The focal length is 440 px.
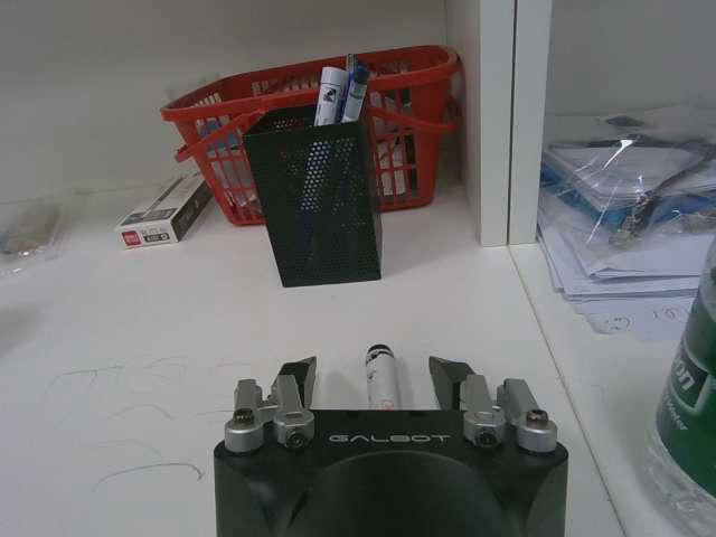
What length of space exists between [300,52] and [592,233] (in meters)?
0.36

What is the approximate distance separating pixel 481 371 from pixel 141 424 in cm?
17.7

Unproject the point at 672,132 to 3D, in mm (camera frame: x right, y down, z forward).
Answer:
(272, -119, 370)

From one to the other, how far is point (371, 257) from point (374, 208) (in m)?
0.03

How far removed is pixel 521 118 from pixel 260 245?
8.92 inches

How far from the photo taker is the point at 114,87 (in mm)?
516

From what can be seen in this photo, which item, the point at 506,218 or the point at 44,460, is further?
the point at 506,218

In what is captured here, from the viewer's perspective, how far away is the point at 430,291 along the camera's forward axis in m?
0.28

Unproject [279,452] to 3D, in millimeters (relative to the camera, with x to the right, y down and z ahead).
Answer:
(-21, 50, 121)

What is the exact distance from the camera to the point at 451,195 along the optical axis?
0.41 m

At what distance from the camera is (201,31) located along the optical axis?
47.4cm

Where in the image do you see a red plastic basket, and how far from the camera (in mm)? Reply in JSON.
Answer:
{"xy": [410, 122], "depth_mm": 325}

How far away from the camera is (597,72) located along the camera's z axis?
46.0cm

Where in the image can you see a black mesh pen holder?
[314,199]

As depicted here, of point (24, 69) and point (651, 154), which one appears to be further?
point (24, 69)

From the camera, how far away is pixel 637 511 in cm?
15.4

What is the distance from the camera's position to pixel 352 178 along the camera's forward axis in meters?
0.27

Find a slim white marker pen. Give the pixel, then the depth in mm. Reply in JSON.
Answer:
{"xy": [383, 375], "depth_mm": 210}

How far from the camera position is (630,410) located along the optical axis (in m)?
0.19

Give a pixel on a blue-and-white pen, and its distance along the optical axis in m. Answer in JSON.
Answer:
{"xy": [355, 88], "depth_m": 0.241}

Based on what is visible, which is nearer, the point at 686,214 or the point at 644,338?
the point at 644,338
